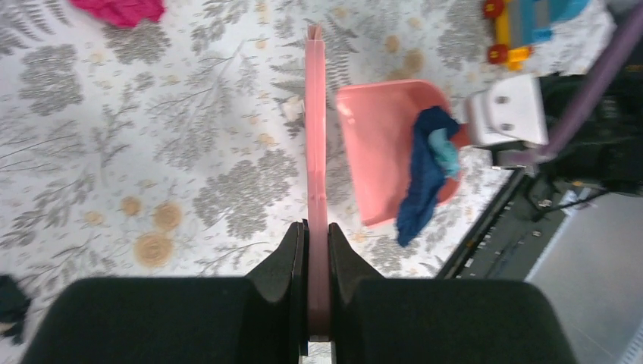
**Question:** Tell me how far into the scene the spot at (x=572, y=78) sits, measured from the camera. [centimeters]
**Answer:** around 26.9 centimeters

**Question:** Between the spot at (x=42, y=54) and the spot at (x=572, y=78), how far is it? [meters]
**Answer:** around 0.489 meters

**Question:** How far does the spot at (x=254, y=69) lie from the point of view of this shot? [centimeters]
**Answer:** around 38.1 centimeters

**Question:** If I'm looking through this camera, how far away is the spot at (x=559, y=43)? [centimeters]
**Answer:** around 52.2 centimeters

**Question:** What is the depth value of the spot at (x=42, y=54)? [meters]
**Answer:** around 0.318 meters

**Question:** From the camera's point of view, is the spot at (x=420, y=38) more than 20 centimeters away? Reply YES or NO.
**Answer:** YES

